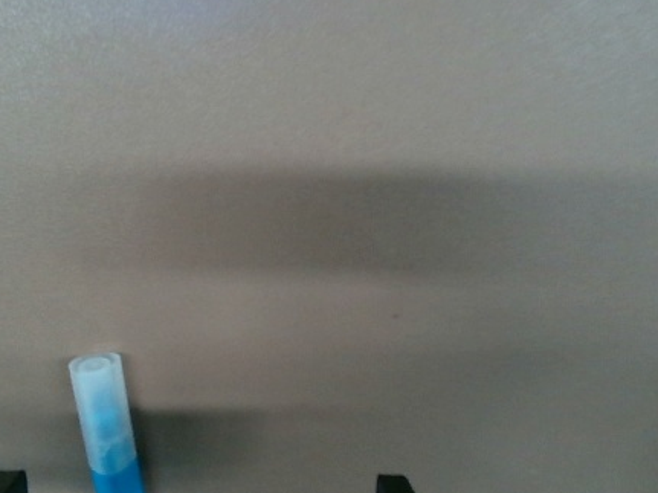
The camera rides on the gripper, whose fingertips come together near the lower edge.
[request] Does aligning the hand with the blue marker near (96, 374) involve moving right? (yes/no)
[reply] No.
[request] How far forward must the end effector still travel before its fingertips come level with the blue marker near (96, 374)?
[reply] About 2.0 cm, forward only.
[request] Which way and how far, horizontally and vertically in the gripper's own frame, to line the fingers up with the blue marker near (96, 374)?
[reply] You'd move 3.5 cm left and 2.7 cm up.
